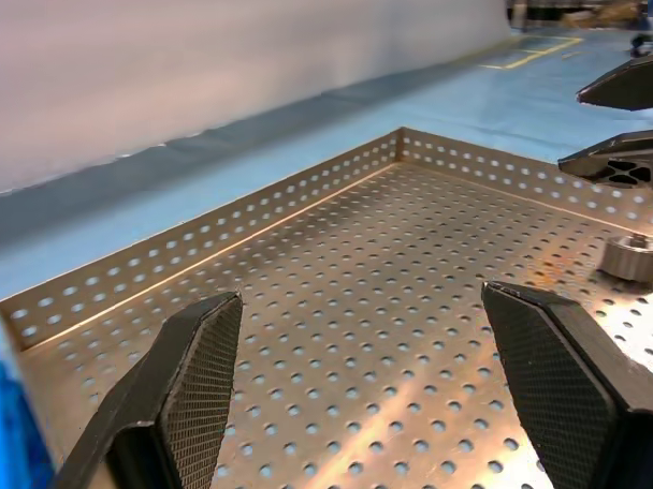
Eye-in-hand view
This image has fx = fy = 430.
Tell me: the spot at pixel (383, 381) or the spot at pixel (322, 266), which is nearer the camera?
Answer: The spot at pixel (383, 381)
does the spot at pixel (590, 308) exceed 100 mm in distance from the camera
Answer: Yes
Tell me which of the spot at pixel (567, 33) and the spot at pixel (217, 319) sits nearer to the lens.
Answer: The spot at pixel (217, 319)
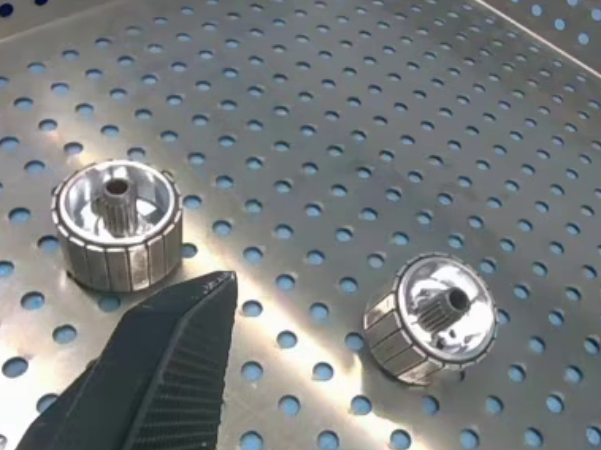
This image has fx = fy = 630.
Tell me: the spot at pixel (368, 43) or the spot at pixel (547, 194), which is nearer the camera?
Answer: The spot at pixel (547, 194)
does the spot at pixel (72, 206) exceed 400 mm in distance from the camera
Answer: No
Tell me which of the spot at pixel (460, 53) and the spot at pixel (118, 371) sits nearer to the lens.
Answer: The spot at pixel (118, 371)
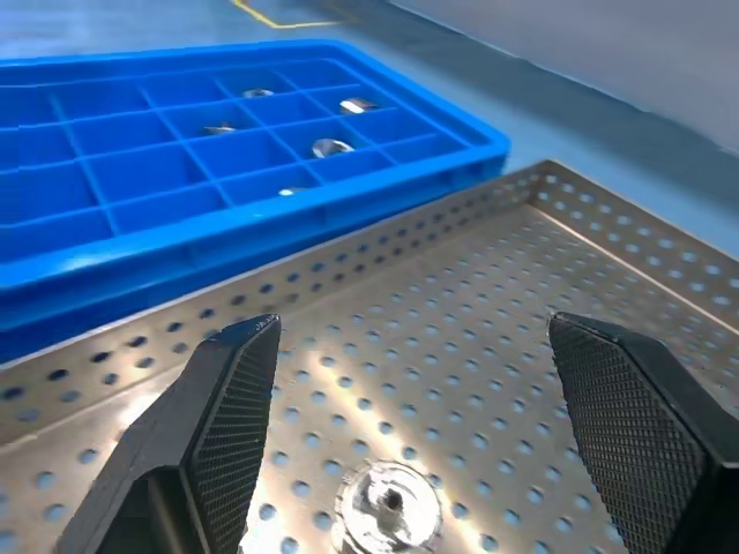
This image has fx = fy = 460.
Tell me: the spot at pixel (181, 65) or the spot at pixel (351, 186), which is nearer the camera?
Answer: The spot at pixel (351, 186)
does the spot at pixel (195, 161) exceed 700 mm in distance from the camera
Answer: No
Tell me which of the spot at pixel (203, 266) and the spot at pixel (692, 338) sits nearer to the lens.
Answer: The spot at pixel (203, 266)
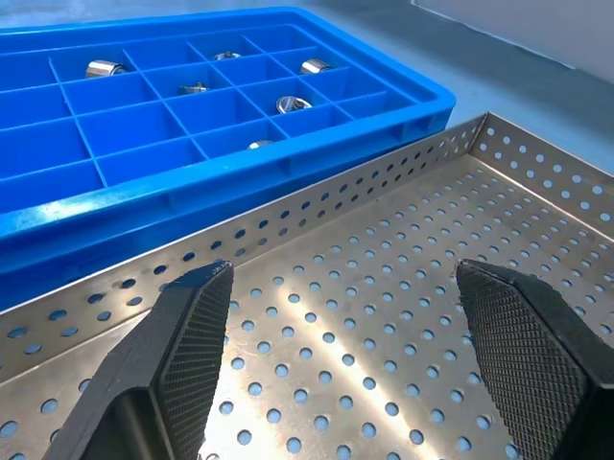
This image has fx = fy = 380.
Tell me: the spot at pixel (76, 243) or the spot at pixel (322, 230), which is nearer the camera?
Answer: The spot at pixel (76, 243)
does the spot at pixel (492, 281) exceed 50 mm in distance from the camera
Answer: Yes
Tell me which of the spot at pixel (524, 133) and the spot at pixel (286, 412) sits nearer to the lens.
Answer: The spot at pixel (286, 412)
